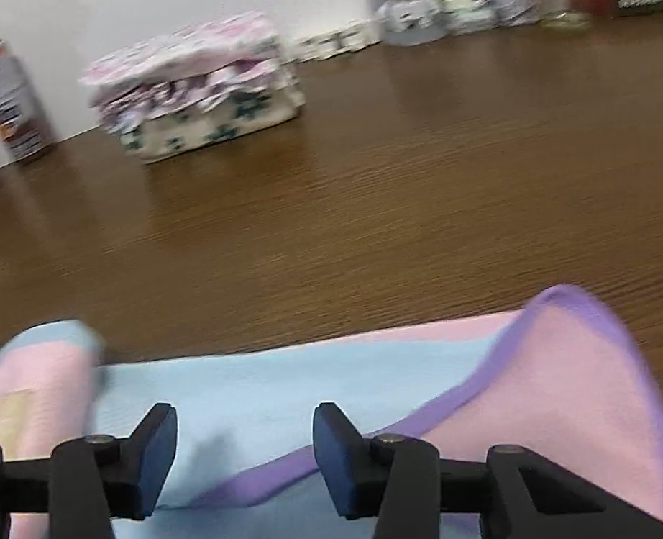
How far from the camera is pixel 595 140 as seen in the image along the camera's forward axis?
0.334 meters

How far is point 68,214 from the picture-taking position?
45.0 centimetres

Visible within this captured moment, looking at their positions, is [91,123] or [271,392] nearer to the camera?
[271,392]

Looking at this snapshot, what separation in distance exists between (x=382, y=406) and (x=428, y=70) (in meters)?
0.404

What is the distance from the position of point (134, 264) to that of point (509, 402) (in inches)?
10.09

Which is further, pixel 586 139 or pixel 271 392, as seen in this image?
pixel 586 139

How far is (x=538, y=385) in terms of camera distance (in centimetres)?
19.5

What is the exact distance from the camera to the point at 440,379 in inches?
8.27

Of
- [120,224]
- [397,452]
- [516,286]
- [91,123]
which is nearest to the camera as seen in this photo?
[397,452]

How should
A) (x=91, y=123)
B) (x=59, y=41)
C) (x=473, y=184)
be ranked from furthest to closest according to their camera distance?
1. (x=91, y=123)
2. (x=59, y=41)
3. (x=473, y=184)

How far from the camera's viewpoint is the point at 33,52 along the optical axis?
2.008 feet

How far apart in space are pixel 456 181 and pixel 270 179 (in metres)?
0.140

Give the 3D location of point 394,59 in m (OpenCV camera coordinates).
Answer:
(0.075, -0.231, 0.562)

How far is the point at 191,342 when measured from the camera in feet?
0.877

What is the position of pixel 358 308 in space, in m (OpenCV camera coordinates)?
(0.013, 0.019, 0.260)

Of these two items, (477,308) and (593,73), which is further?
(593,73)

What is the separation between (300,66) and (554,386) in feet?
1.752

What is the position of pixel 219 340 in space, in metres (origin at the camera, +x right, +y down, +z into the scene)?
(-0.056, 0.035, 0.264)

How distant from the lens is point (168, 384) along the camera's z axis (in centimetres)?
23.4

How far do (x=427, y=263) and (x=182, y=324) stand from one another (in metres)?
0.134

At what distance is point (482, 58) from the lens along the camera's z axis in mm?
509

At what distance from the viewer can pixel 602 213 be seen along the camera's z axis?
27.3 cm

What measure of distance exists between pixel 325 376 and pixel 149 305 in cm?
13.3
